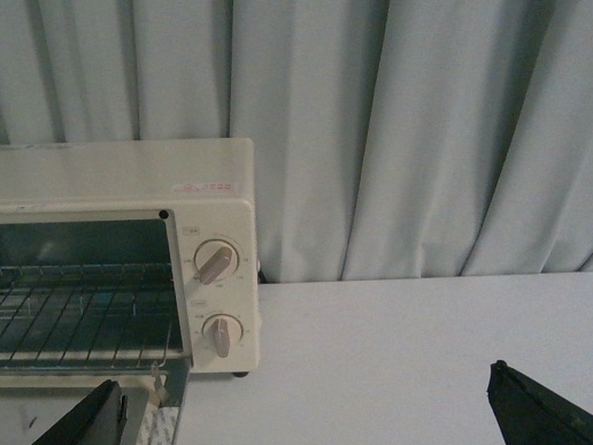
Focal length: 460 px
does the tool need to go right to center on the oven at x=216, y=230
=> No.
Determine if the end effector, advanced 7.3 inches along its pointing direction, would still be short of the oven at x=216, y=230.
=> Yes.
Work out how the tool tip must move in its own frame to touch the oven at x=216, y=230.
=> 1.4 inches left, 3.1 inches down, 10.2 inches forward.
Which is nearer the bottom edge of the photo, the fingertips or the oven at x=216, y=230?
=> The fingertips.
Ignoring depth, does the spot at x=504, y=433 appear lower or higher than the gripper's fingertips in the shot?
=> Lower.
